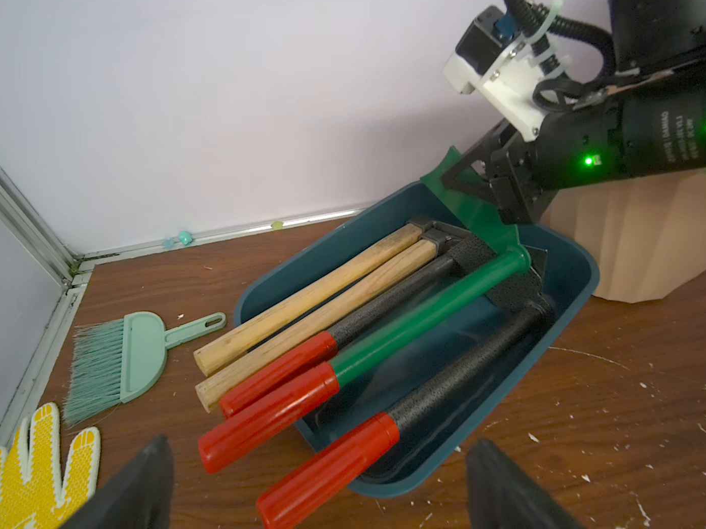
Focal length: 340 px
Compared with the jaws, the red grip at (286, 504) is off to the left.
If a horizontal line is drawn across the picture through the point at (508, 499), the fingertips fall above it.
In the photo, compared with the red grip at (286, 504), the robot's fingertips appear higher.
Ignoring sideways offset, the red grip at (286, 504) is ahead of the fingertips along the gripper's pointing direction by 5.5 cm.
